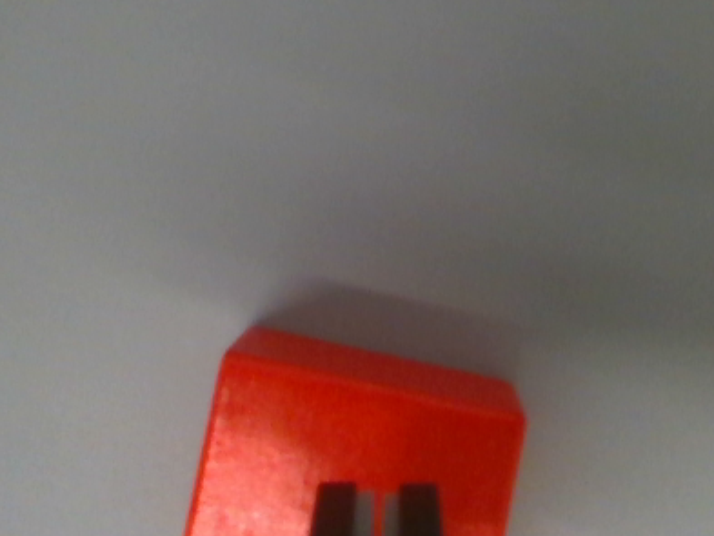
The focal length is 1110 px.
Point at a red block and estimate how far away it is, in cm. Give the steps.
Position in the image: (311, 413)
Opposite edges: (206, 444), (508, 508)
Apparent span = √((508 - 206)² + (508 - 444)²) = 309 px
True span ≈ 4.4 cm
Distance from the camera = focal length × true span / apparent span = 1110 × 4.4 / 309 = 15.8 cm
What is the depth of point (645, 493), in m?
0.176
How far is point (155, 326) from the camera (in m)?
0.178
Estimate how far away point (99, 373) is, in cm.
17.9
